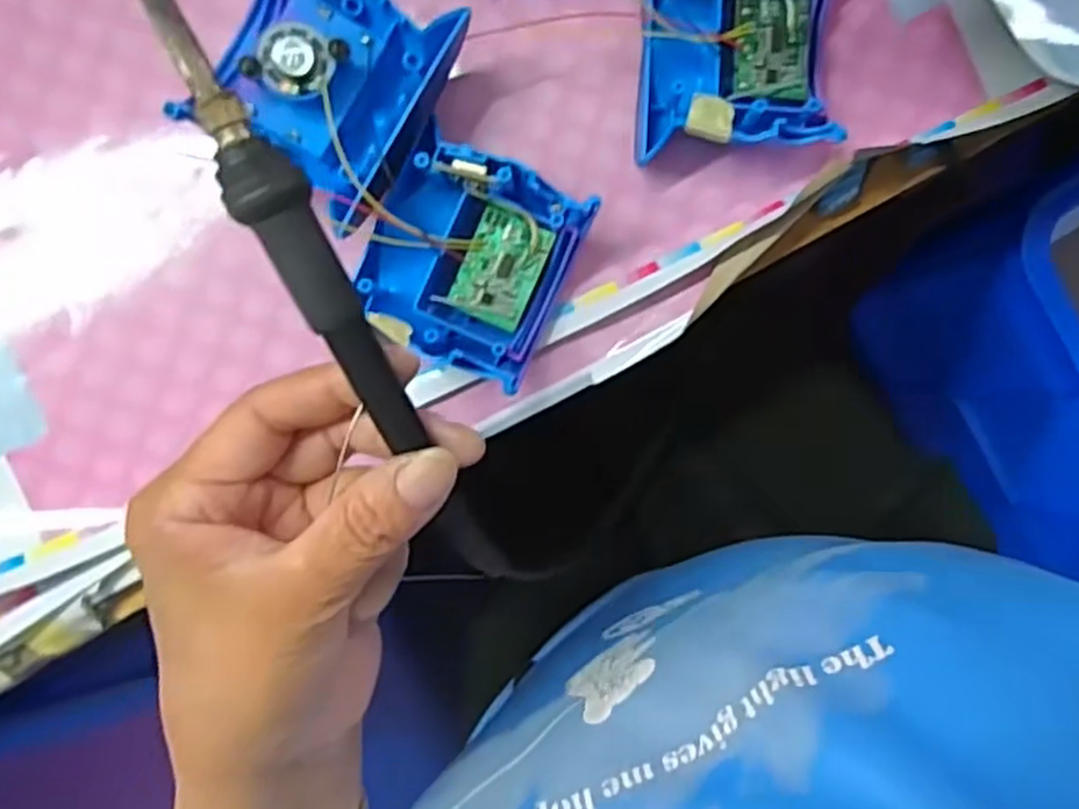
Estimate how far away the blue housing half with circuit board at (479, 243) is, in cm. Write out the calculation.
Endpoints: (512, 160), (424, 358)
Actual span ≈ 8.6 cm
Span in pixels = √((512 − 424)² + (358 − 160)²) = 217 px
Focal length ≈ 790 px
Distance = focal length × actual span ÷ span in pixels = 790 × 8.6 ÷ 217 = 31.3 cm
